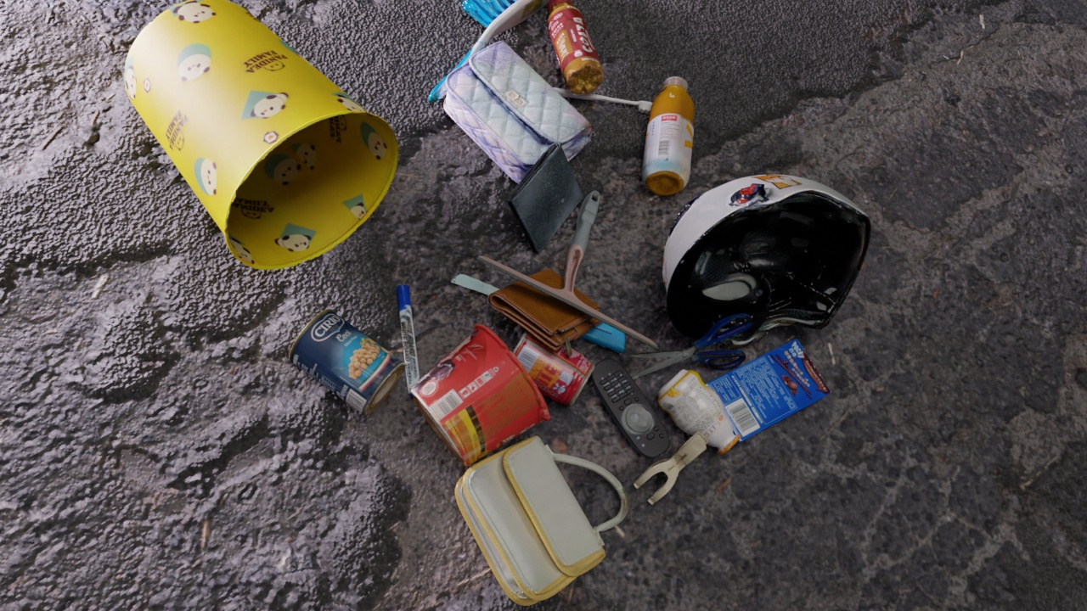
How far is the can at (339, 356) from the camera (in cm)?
89.3
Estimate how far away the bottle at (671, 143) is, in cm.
113.5
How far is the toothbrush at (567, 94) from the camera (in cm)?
116.9
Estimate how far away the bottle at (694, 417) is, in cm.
96.0
